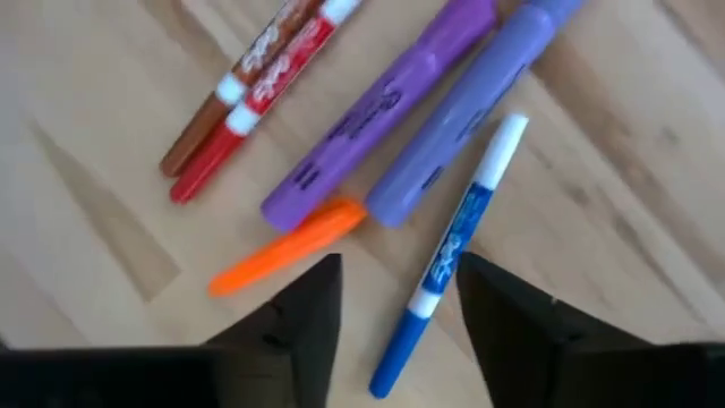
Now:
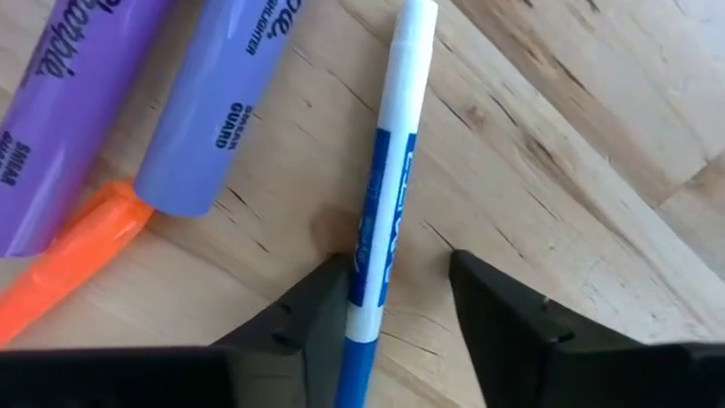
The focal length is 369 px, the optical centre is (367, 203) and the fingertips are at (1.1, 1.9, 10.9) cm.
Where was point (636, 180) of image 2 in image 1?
[703, 260]
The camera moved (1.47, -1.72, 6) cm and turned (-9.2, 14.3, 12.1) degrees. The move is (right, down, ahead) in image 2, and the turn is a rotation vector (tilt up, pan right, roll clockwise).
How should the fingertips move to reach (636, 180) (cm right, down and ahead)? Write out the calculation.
Match in image 1: (703, 260)
Lens distortion: small
With the camera's turn undone = (703, 260) rotated by (9.2, -14.3, -12.1) degrees = (562, 145)
Disparity in x = 562 - 636 = -74 px
Pixels from centre = 562 - 367 = 195 px
Depth = (focal length * move right - pixels from centre * move ahead) / disparity = (369 * 1.47 - 195 * 6) / (-74) = (542.43 - 1170) / (-74) = -627.57 / (-74) = 8.5 cm
Right of the camera = (x - centre x) * depth / focal length = (636 - 367) * 8.5 / 369 = 6.2 cm
Down from the camera = (y - centre y) * depth / focal length = (180 - 203) * 8.5 / 369 = -0.5 cm
From the fingertips = (right, down, depth) - fingertips = (6.2, -0.5, 8.5) - (1.1, 1.9, 10.9) = (5.1, -2.4, -2.4) cm
Between the fingers? no
